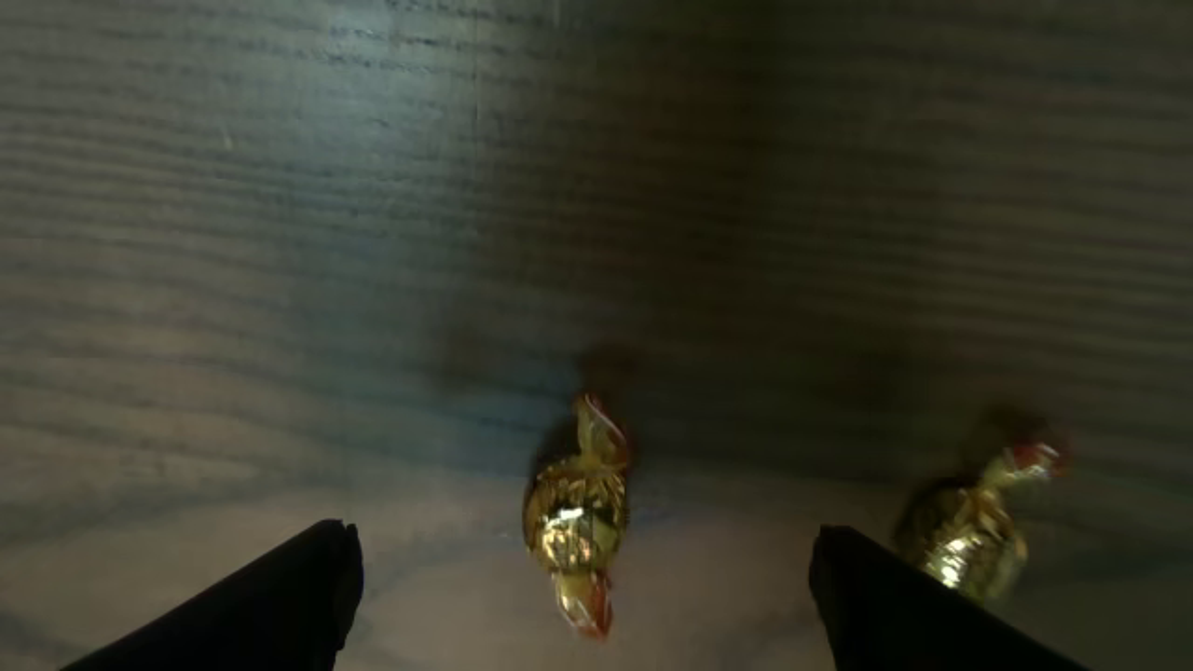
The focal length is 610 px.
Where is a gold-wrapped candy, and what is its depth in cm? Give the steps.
Location: (578, 513)
Edge pixels: (526, 505), (627, 522)
Size in pixels = √((627 - 526)² + (522 - 505)²) = 102 px
True size ≈ 2.0 cm
Depth = focal length · true size / size in pixels = 610 · 2.0 / 102 = 12.0 cm
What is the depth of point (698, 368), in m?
0.12
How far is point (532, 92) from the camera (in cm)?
10.0
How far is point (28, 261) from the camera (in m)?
0.11
